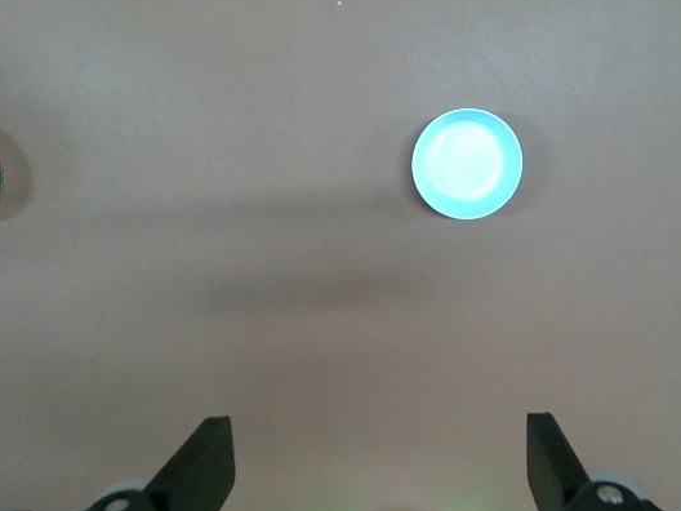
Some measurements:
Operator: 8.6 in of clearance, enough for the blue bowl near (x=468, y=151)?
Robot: Yep.
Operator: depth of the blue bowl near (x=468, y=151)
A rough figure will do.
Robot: About 23 in.
